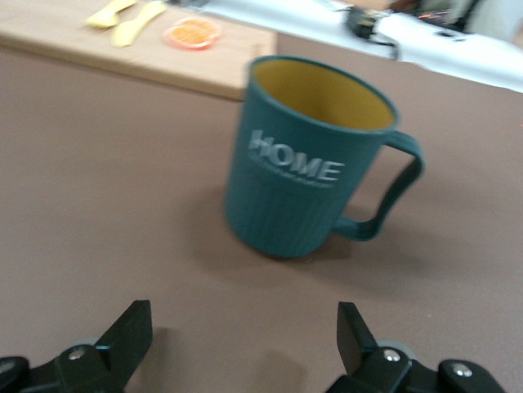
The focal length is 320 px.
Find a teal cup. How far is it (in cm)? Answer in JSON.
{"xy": [316, 124], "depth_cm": 13.5}
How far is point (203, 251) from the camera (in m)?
0.189
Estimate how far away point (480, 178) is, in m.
0.338
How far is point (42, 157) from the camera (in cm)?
21.6
